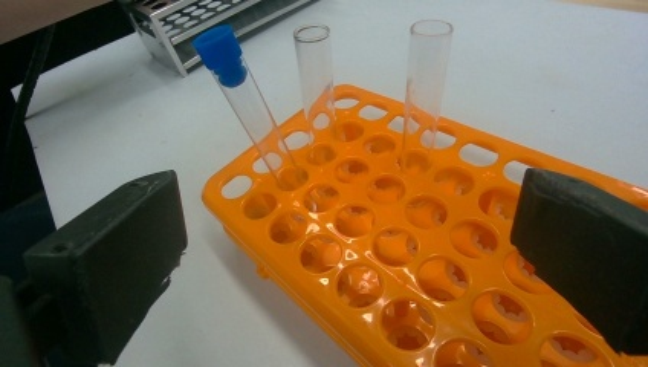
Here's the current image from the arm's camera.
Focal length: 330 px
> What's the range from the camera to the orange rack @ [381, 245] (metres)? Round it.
0.14 metres
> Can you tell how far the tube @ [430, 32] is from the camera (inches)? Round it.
5 inches
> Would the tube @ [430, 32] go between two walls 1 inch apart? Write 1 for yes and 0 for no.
1
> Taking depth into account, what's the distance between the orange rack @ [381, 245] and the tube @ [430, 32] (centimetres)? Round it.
8 centimetres
